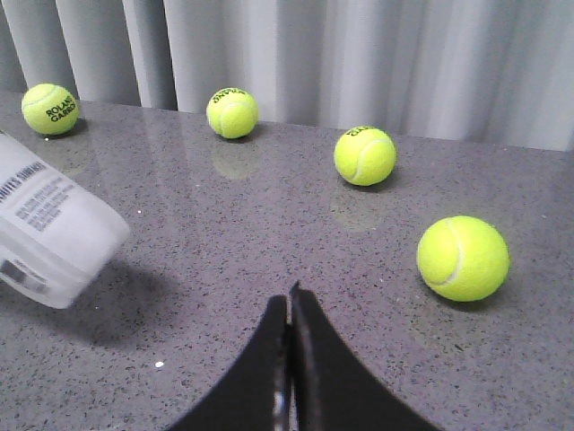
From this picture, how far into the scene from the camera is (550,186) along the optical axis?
1.655 feet

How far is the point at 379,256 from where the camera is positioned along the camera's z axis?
0.40m

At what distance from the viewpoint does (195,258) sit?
393mm

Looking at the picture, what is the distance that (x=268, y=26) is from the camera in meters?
0.58

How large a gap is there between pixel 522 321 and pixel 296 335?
302 mm

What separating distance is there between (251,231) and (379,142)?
16.8 centimetres

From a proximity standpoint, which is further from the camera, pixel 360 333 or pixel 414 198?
pixel 414 198

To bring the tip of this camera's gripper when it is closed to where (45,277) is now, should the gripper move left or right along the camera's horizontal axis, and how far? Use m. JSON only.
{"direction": "left", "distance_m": 0.148}

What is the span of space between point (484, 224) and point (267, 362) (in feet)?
0.99

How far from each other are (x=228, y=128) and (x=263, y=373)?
52.0cm

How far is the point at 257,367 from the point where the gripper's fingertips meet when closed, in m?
0.04

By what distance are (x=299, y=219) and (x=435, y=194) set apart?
0.16 metres

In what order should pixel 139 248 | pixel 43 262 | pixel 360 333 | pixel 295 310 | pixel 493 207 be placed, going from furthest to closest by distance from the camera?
pixel 493 207 → pixel 139 248 → pixel 360 333 → pixel 43 262 → pixel 295 310

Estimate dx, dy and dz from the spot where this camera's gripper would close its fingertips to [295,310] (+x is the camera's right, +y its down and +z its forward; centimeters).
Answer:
(0.0, -0.8, -1.6)

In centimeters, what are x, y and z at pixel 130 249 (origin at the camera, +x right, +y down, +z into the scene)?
(-14.7, 3.9, 40.5)

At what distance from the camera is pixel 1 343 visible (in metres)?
0.32

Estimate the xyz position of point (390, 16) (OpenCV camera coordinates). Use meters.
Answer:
(0.125, -0.236, 0.552)

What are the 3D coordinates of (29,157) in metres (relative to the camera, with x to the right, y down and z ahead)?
(-0.165, -0.031, 0.279)

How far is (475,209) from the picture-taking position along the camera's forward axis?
462mm

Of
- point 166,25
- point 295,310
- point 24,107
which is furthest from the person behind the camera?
point 166,25

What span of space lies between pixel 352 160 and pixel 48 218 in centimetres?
29.9

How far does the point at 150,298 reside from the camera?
13.85 inches

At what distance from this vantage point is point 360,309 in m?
0.34

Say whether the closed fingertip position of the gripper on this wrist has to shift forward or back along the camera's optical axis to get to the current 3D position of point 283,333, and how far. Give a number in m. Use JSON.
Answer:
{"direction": "back", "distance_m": 0.025}

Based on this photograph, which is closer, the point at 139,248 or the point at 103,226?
the point at 103,226

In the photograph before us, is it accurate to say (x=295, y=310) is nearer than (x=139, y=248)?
Yes

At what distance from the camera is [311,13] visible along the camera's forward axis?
1.911 feet
